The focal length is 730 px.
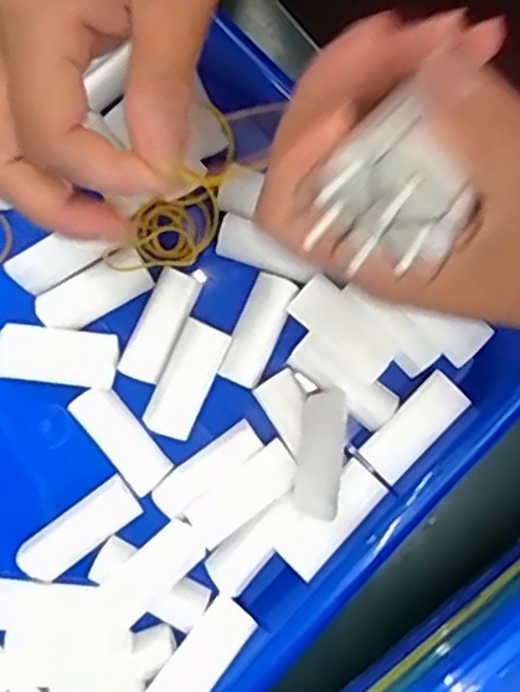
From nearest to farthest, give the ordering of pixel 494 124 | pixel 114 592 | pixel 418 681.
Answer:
pixel 494 124 → pixel 418 681 → pixel 114 592

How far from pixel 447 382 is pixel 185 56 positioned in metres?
0.162

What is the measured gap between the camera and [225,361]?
0.299m

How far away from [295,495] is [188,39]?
0.549ft

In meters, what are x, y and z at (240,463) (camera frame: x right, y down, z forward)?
(-0.008, 0.045, 0.295)

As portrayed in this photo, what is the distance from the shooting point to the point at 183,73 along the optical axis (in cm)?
20.4

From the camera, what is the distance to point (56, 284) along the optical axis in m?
0.300

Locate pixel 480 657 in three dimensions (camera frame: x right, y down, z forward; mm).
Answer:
(69, 95, 242)

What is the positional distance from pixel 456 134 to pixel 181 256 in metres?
0.155

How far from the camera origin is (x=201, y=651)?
286mm

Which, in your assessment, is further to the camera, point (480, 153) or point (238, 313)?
point (238, 313)

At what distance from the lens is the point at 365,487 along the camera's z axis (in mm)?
290

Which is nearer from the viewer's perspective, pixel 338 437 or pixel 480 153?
pixel 480 153

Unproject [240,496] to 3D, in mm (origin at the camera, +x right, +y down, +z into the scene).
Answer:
(-7, 56, 291)

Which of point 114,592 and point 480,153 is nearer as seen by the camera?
point 480,153

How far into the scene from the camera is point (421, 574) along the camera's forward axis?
1.021 feet

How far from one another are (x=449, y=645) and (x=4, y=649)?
0.162 m

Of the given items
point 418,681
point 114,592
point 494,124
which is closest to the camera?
point 494,124

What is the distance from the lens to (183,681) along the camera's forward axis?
0.927 ft

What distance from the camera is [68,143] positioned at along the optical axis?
19.9cm

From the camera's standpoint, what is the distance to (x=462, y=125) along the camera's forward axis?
171mm

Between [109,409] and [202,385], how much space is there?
38mm

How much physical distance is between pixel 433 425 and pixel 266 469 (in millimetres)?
67
